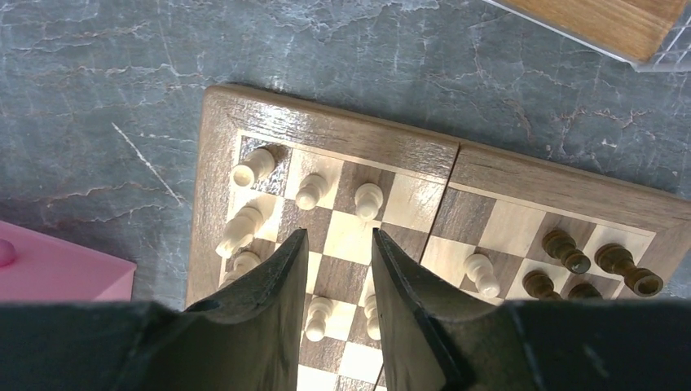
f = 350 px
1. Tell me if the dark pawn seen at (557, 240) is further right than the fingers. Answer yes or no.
yes
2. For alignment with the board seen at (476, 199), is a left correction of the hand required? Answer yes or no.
no
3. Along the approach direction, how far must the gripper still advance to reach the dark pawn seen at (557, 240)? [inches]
Only counting the approach direction, the dark pawn seen at (557, 240) is forward of the fingertip plane by 0.8 inches.
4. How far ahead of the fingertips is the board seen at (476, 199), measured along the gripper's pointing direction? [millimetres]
The board seen at (476, 199) lies ahead of the gripper tips, along the gripper axis, by 42 millimetres.
